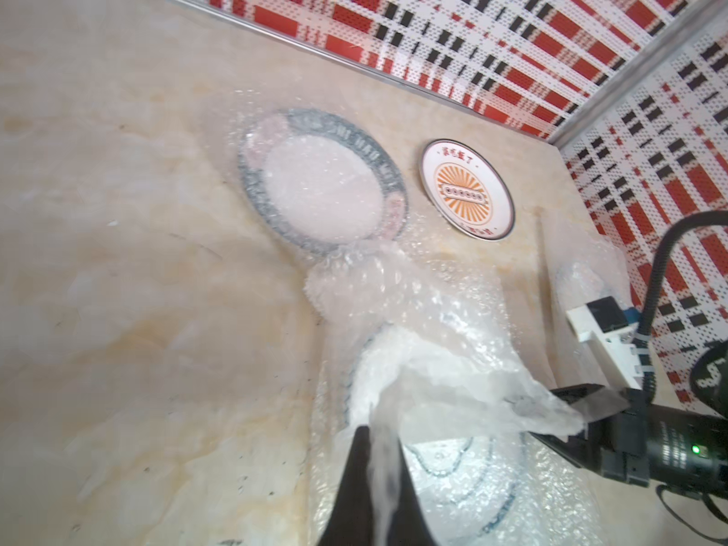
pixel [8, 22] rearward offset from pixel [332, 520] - 251 millimetres
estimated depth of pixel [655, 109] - 583 millimetres
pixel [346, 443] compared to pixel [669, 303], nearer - pixel [346, 443]
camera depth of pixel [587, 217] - 624 millimetres
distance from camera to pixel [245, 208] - 325 millimetres
